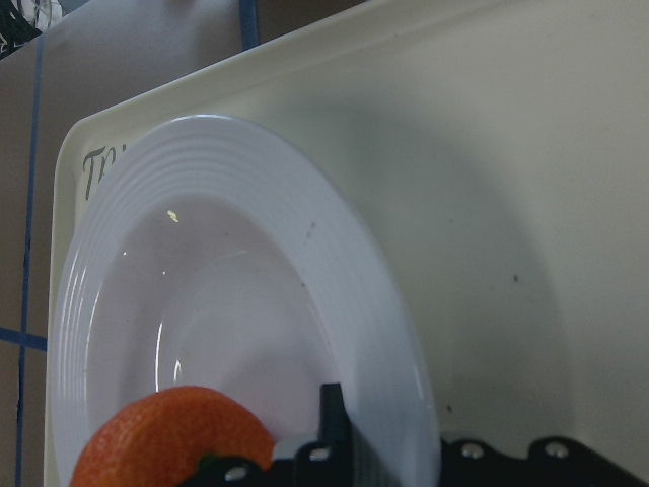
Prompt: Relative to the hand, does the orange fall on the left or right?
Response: Left.

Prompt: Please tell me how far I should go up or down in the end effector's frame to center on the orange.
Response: 0.5 centimetres down.

